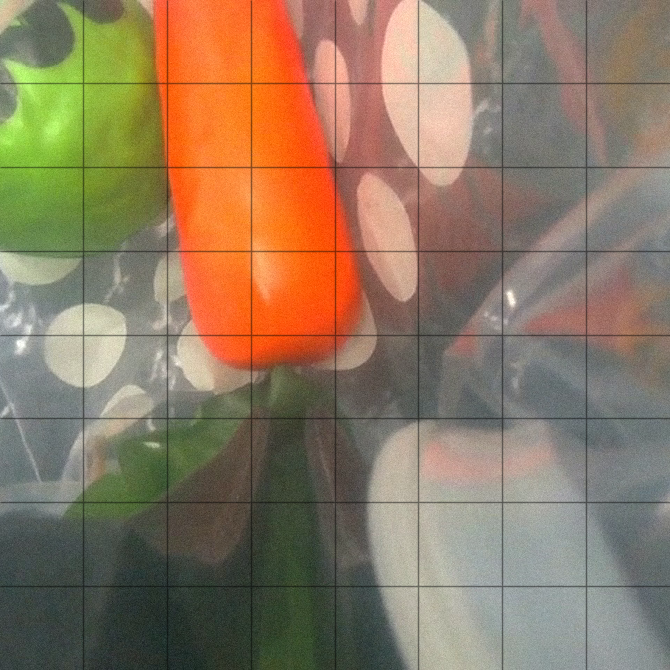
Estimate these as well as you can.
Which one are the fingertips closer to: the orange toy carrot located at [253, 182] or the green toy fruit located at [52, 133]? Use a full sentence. The fingertips lie closer to one of the orange toy carrot located at [253, 182] and the green toy fruit located at [52, 133]: the orange toy carrot.
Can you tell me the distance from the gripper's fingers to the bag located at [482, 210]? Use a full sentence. The straight-line distance between the gripper tips and the bag located at [482, 210] is 9.6 cm.
